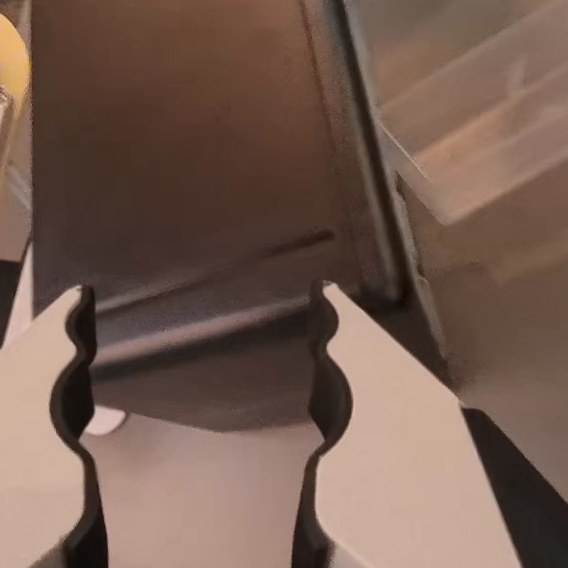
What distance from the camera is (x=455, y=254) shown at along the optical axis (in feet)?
1.326

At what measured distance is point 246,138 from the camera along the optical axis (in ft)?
0.734

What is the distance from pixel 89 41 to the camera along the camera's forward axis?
0.909 ft

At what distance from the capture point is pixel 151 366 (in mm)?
213

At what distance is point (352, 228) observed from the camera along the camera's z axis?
196 millimetres

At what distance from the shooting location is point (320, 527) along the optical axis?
70mm

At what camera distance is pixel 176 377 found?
230 mm

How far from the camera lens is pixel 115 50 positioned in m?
0.268

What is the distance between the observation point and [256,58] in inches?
9.24
